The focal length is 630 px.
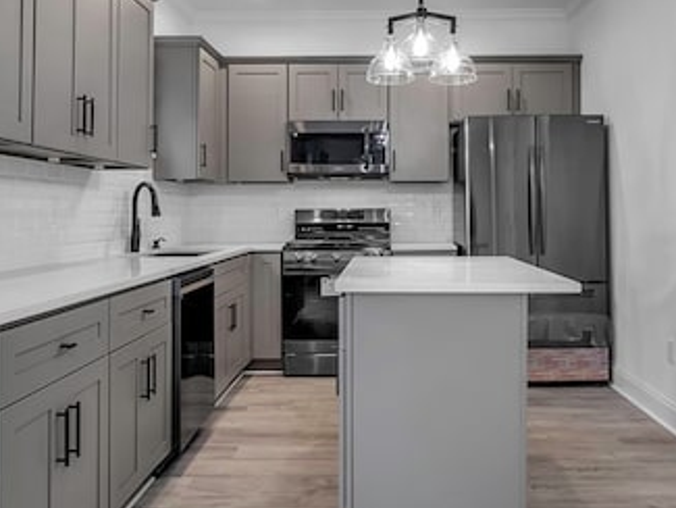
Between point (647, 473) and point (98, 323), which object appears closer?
point (98, 323)

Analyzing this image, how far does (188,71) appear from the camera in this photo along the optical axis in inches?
167

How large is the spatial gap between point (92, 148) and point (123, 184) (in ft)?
3.80

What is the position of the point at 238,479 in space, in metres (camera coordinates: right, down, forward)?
(-0.43, 0.97, 2.79)

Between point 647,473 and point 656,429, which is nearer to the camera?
point 647,473

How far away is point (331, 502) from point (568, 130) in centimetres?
285

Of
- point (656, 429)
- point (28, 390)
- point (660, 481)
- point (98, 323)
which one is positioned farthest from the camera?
point (656, 429)

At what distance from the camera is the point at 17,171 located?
2.70 meters

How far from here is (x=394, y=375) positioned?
2182 millimetres

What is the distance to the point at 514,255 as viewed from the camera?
4136 mm

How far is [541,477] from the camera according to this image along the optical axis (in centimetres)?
274

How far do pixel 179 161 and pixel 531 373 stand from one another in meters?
2.75

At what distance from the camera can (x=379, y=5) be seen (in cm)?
466

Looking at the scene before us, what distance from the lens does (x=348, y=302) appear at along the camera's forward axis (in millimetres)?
2184

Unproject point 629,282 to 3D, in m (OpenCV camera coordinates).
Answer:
(1.82, 0.17, 3.86)

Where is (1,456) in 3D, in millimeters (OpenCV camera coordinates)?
(-807, 483, 1576)

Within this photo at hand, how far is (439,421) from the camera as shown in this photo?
217 cm

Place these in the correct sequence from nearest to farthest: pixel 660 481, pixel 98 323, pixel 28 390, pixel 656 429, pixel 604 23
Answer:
pixel 28 390 < pixel 98 323 < pixel 660 481 < pixel 656 429 < pixel 604 23

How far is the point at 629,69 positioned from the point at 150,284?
3.08 m

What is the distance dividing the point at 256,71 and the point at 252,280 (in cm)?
162

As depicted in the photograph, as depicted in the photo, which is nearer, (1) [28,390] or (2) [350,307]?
(1) [28,390]

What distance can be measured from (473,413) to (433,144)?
296 centimetres

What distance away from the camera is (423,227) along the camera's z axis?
5.10 metres
